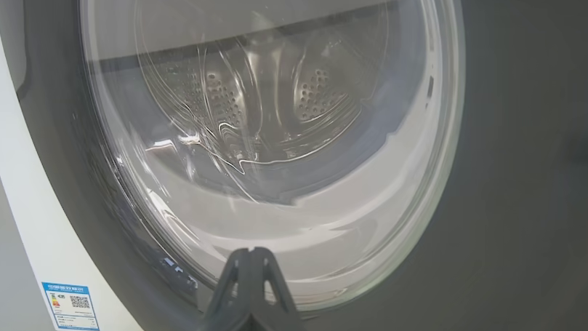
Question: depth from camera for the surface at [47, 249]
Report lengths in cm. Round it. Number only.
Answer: 42

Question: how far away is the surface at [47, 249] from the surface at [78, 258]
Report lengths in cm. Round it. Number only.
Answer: 4

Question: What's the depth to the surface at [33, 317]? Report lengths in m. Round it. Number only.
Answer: 0.53

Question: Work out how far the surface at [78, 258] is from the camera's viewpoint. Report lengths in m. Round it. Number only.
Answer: 0.43

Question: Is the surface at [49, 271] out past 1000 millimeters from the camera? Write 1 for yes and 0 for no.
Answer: 0

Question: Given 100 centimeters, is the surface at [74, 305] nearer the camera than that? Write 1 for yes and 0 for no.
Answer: 1

